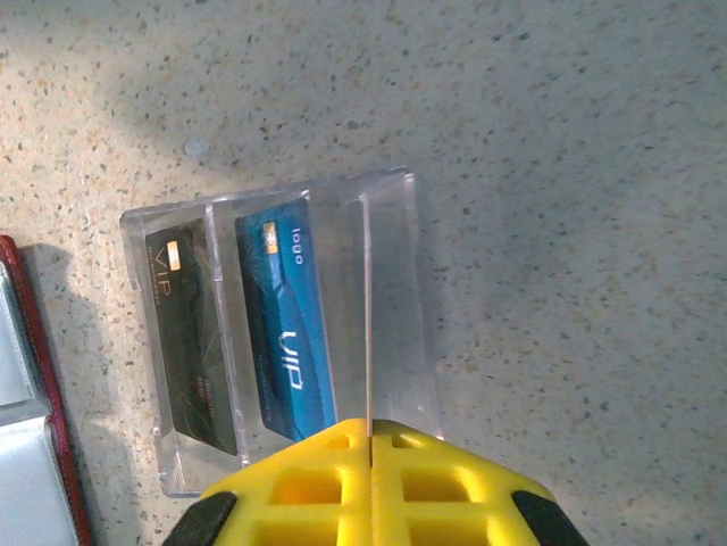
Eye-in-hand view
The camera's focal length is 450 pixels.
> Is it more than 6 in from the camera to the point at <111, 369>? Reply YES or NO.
YES
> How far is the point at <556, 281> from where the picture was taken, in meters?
0.20 m
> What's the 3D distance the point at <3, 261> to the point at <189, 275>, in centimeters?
10 cm
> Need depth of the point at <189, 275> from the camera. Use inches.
6 in
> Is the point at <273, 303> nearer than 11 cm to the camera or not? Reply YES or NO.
NO
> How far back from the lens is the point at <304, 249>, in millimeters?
141 mm
